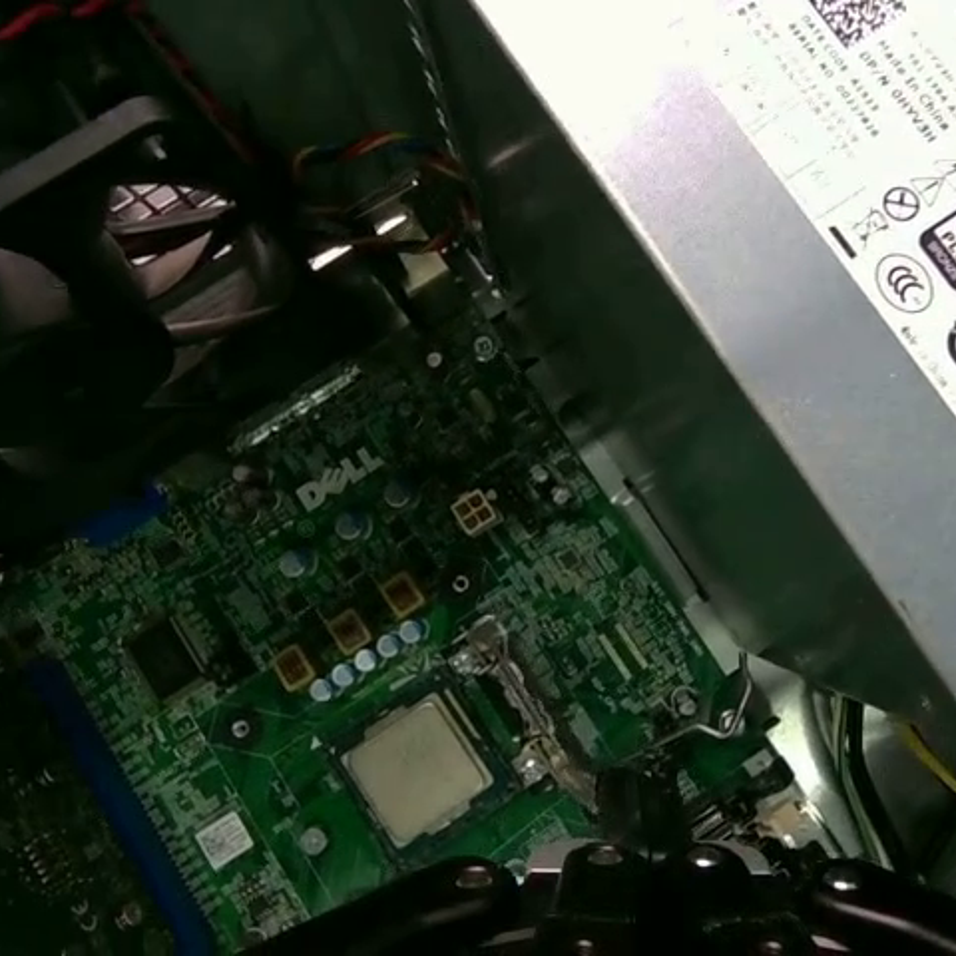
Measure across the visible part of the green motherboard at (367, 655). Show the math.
Real size ≈ 15.9 cm
Endpoints: (144, 807), (603, 495)
Apparent size = √((603 - 144)² + (807 - 495)²) = 555 px
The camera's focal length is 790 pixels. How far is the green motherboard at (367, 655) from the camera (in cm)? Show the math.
Distance from the camera = focal length × real size / apparent size = 790 × 15.9 / 555 = 22.6 cm
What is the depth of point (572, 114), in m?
0.10
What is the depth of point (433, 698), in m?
0.22
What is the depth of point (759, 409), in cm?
9.3
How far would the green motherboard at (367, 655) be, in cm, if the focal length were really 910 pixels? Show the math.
Distance from the camera = focal length × real size / apparent size = 910 × 15.9 / 555 = 26.1 cm
